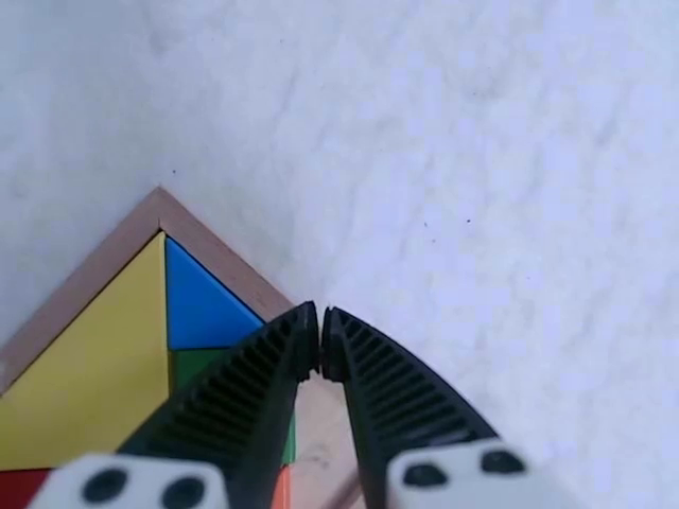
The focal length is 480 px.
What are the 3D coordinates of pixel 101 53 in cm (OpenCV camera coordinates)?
(-8.2, -6.6, 15.7)

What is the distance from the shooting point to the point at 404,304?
16.4cm

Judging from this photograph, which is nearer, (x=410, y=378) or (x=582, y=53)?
(x=410, y=378)

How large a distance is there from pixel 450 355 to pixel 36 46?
17.1 centimetres

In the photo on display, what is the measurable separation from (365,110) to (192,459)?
12.5cm

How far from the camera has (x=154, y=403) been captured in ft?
0.481

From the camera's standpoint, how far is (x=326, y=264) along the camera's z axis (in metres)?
0.162

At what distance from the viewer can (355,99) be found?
16.6 centimetres

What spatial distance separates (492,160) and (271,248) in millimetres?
84

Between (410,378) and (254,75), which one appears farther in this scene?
(254,75)

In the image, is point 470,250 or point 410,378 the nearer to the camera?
point 410,378

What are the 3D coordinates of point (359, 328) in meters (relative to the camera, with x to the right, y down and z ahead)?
(0.002, 0.019, 0.122)

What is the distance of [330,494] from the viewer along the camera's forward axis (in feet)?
0.515

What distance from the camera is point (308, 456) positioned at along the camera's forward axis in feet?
0.516

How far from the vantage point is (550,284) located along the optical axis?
170 millimetres

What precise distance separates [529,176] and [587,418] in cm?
8.8

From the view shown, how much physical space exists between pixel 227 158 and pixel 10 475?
116mm

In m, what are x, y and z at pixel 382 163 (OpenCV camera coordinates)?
(0.011, -0.032, 0.166)

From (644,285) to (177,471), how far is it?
0.551ft

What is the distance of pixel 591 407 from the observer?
0.170 m

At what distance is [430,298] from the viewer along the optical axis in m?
0.165
